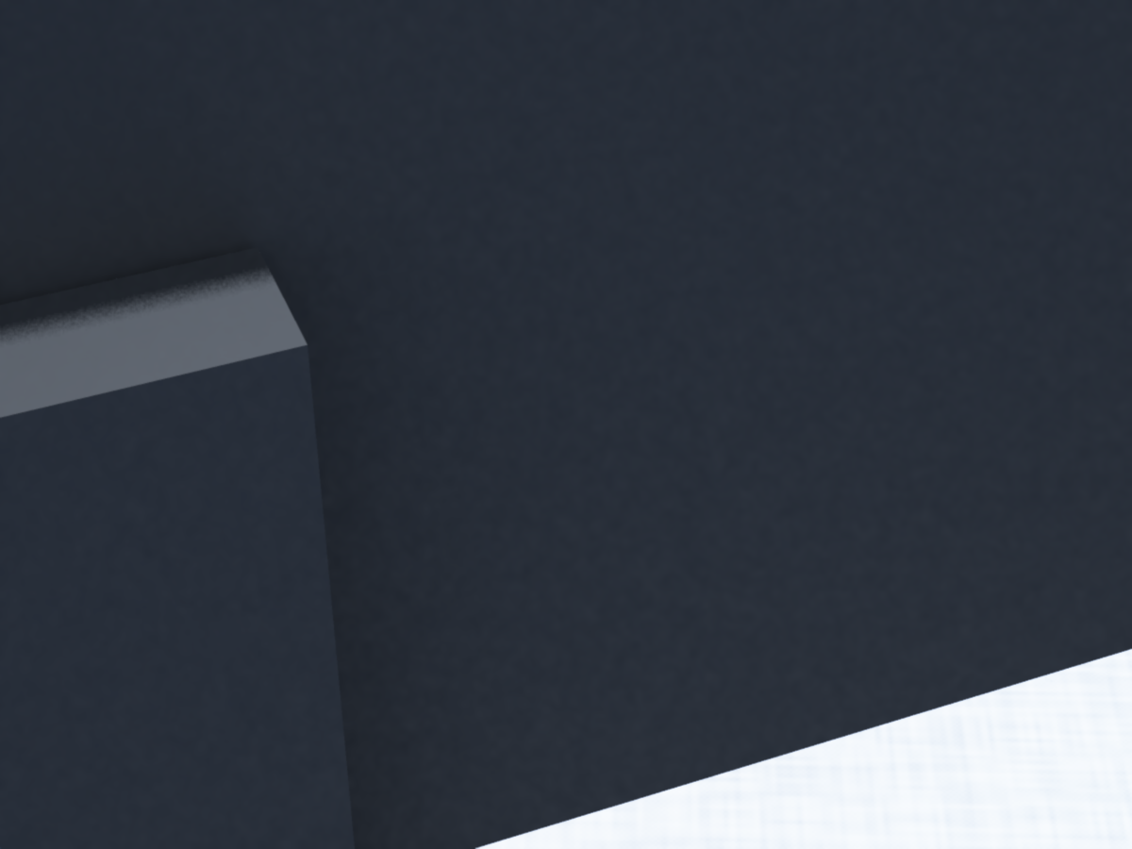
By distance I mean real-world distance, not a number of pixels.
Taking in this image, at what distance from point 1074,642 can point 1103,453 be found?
0.050m

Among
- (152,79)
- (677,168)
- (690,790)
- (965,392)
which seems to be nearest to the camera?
(152,79)

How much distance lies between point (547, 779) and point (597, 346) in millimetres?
99

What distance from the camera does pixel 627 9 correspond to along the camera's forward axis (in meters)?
0.351

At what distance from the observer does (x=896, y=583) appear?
45.1cm

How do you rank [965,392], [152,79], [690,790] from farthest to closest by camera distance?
[690,790] > [965,392] > [152,79]

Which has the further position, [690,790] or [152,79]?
[690,790]

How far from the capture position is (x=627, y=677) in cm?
43.9

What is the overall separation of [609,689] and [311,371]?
101mm

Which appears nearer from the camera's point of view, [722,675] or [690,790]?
[722,675]

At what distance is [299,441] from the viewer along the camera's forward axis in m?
0.342

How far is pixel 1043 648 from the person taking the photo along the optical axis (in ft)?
1.576

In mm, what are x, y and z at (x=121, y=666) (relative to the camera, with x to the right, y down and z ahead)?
(-65, 36, 355)

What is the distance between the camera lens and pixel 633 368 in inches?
15.50

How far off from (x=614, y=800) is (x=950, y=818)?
199mm

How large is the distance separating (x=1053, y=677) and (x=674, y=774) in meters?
0.240

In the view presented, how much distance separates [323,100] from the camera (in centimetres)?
34.1

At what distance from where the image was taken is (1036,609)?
472 millimetres

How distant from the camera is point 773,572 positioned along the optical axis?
0.437m

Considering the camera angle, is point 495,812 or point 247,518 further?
point 495,812

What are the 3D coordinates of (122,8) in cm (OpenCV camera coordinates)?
(-5.9, -5.5, 32.1)

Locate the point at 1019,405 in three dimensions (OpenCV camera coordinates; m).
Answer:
(0.082, -0.003, 0.434)

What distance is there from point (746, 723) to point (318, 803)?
10.3cm
